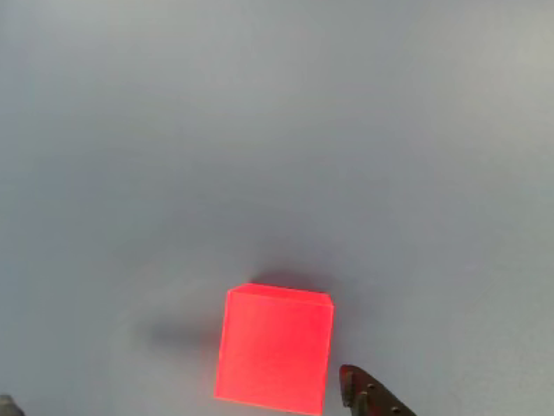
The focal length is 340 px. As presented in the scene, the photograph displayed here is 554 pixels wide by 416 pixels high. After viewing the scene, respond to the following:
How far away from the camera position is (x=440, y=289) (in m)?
0.16

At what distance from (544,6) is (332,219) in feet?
0.47

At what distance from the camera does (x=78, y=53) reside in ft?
0.55

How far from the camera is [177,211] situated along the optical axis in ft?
0.53

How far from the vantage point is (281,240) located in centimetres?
15.9

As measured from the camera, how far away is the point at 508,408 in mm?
150

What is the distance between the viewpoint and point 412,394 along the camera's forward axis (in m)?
0.15

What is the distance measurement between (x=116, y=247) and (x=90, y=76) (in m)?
0.08

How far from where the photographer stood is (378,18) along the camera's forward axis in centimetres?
17.1

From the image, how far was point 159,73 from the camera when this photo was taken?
16.9 centimetres

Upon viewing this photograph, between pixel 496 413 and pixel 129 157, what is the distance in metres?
0.21

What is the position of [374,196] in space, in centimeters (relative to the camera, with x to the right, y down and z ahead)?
(4.6, -0.5, 16.2)

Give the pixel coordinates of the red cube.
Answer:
[275,348]

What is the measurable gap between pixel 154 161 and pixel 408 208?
4.76 inches

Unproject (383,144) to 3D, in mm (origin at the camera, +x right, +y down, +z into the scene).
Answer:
(50, -29, 164)
